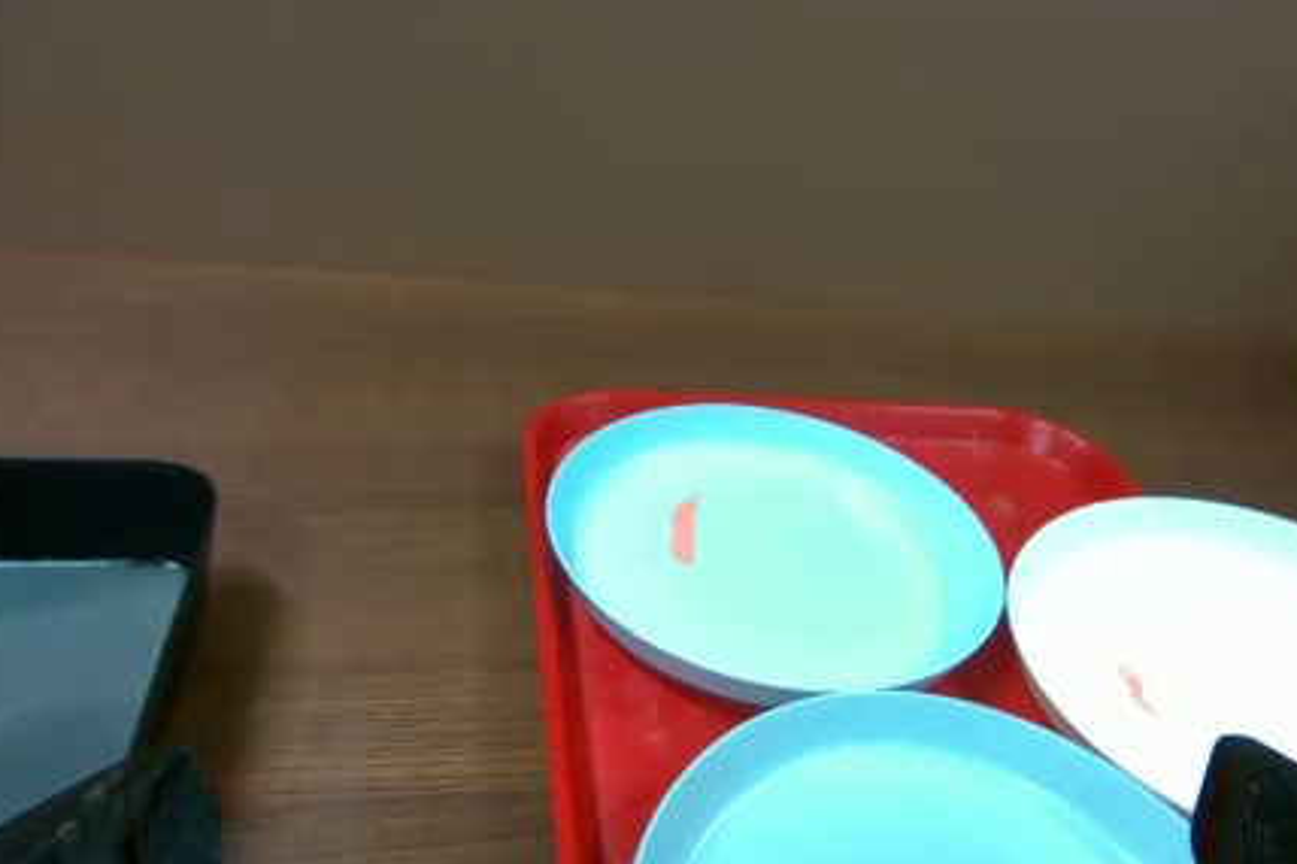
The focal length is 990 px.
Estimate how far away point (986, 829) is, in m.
0.307
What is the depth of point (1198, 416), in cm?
61.2
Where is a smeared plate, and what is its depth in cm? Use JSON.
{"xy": [783, 565], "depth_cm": 40.9}
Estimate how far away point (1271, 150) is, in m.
0.661
